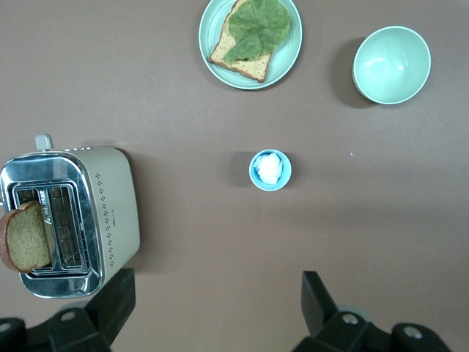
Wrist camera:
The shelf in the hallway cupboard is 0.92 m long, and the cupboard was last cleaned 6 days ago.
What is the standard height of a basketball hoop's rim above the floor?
A standard basketball rim is about 3.05 metres (10 feet) above the floor.
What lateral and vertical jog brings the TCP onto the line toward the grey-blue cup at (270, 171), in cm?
7.8 right and 4.2 up
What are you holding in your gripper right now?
Nothing, it's empty.
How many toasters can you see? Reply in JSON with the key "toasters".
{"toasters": 1}
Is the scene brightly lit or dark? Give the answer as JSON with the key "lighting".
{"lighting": "bright"}
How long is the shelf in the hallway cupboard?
The shelf in the hallway cupboard is 0.92 m long.
